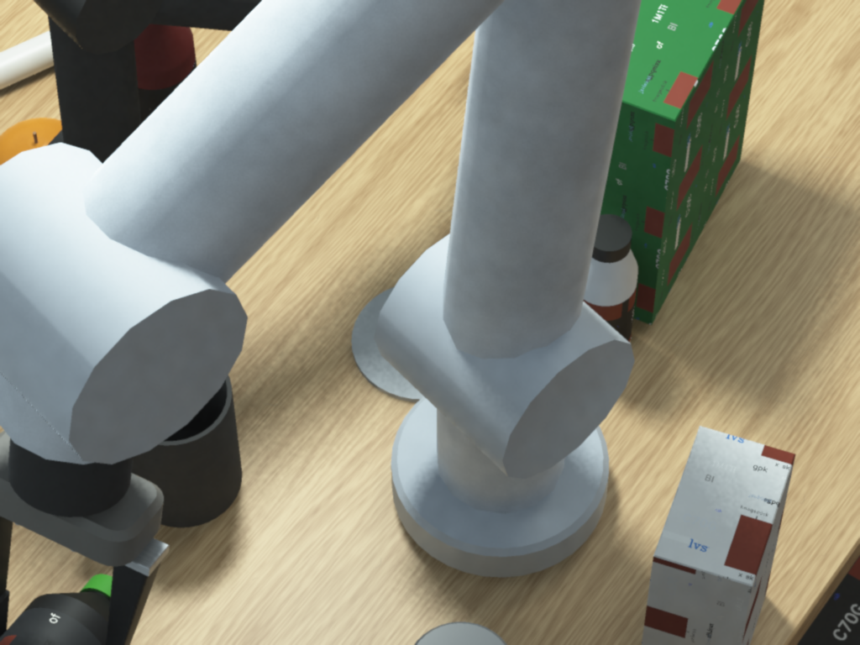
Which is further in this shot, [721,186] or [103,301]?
[721,186]

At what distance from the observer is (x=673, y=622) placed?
5.138ft

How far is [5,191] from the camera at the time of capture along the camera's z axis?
1.261 meters

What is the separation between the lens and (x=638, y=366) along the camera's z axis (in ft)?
5.887

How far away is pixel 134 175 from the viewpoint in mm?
1250

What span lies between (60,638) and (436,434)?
36.4cm

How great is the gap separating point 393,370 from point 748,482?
0.333 meters

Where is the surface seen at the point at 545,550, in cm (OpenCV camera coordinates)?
(7.4, 14.6, 168.0)

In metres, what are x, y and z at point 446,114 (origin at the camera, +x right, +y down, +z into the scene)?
(0.012, -0.152, 1.920)

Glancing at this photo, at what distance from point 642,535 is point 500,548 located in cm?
10.5

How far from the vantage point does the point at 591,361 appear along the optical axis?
1558 mm

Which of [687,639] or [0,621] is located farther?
[687,639]

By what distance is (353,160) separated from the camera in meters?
1.896

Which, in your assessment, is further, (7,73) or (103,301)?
(7,73)

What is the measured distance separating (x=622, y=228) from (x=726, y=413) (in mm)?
162

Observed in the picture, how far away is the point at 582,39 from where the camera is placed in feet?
4.400

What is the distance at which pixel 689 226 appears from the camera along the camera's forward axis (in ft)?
5.929
